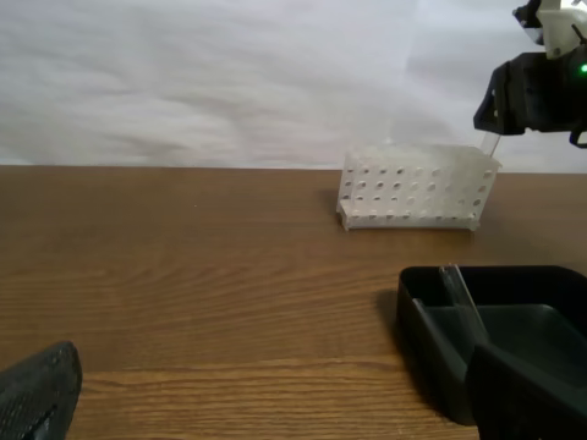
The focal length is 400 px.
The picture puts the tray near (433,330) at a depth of 0.303 m.
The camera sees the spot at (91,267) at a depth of 0.385 m.
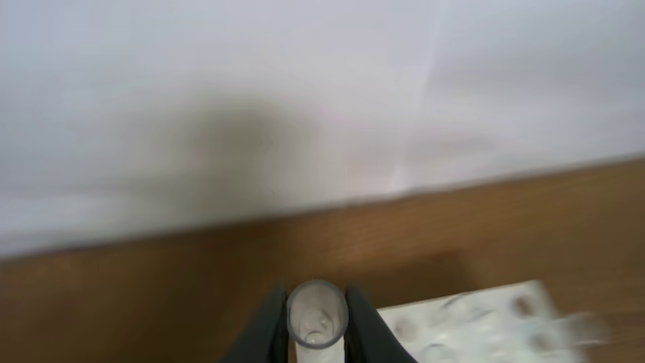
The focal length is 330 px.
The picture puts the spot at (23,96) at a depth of 0.211 m.
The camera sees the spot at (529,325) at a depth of 0.219 m.
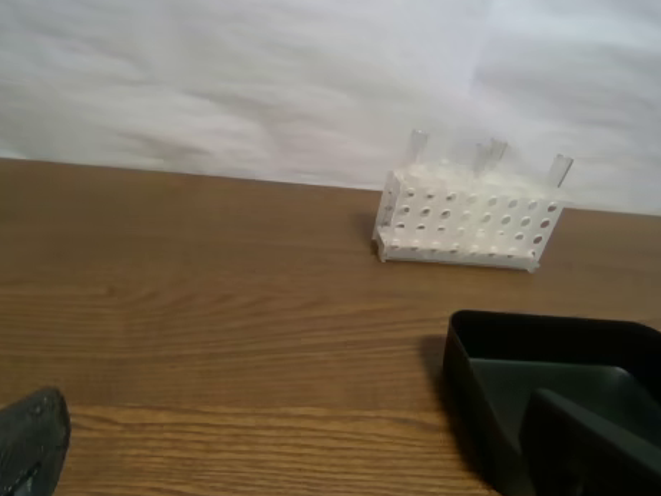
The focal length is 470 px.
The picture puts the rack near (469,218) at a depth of 0.490 m.
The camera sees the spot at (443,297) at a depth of 0.458 m.
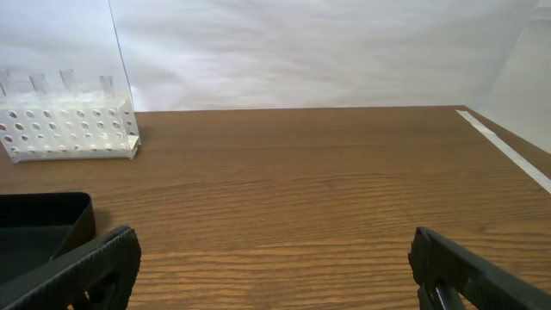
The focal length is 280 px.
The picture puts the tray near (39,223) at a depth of 0.317 m.
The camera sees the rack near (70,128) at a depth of 0.414 m.
